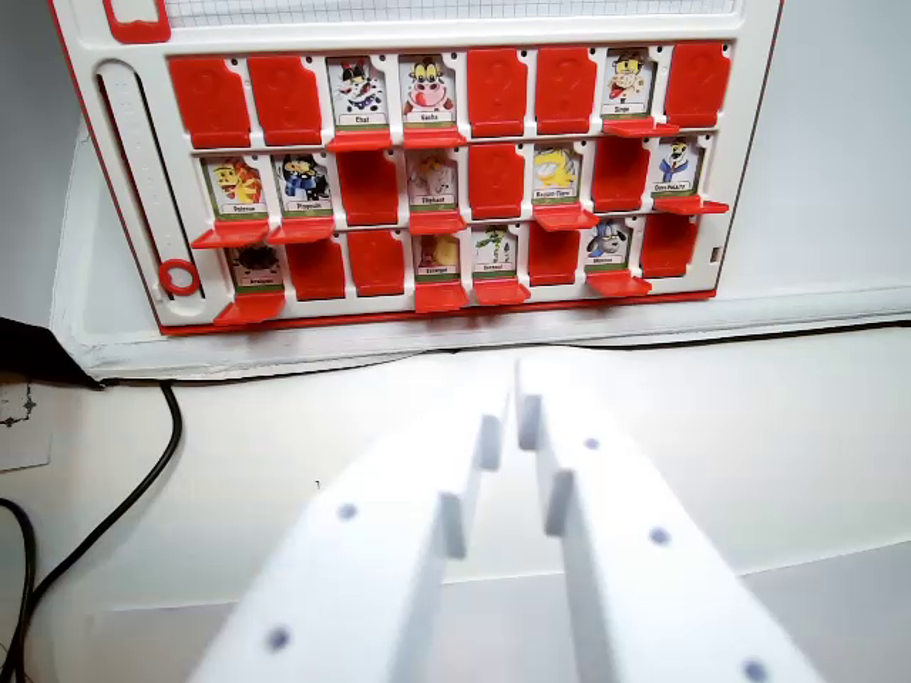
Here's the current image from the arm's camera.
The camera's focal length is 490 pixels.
<question>Judging by the image, how wide do you think the sixth card at (562, 88) is?</question>
<answer>27 mm</answer>
<question>Checking: how far is the sixth card at (562, 88) from my camera right now?</question>
<answer>229 mm</answer>
<question>How much distance separates the camera from the picture card at (627, 84)?</question>
<answer>238 mm</answer>
